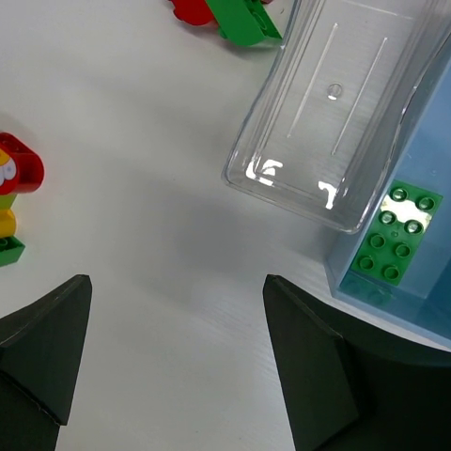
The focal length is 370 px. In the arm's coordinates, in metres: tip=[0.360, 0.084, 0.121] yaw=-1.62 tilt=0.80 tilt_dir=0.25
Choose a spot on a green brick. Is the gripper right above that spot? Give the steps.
Green brick: at (386, 253)
Going straight down, the gripper lands at: (231, 241)
Gap right in the picture: about 0.103 m
Gap up in the picture: about -0.002 m
Picture right, in the arm's axes = (cos(yaw), sin(yaw)) = (cos(-1.62), sin(-1.62)) = (-0.049, -0.999)
Picture up, in the arm's axes = (-sin(yaw), cos(yaw)) = (0.999, -0.049)
Move = gap right * picture right + gap up * picture up = 0.103 * (-0.049, -0.999) + (-0.002) * (0.999, -0.049) = (-0.007, -0.103) m
Goal = tip + move = (0.360, 0.084) + (-0.007, -0.103) = (0.353, -0.019) m
Length of the move = sqrt((-0.007)^2 + (-0.103)^2) = 0.103 m
Lined up (within 0.02 m)? 0.103 >= 0.02, so no
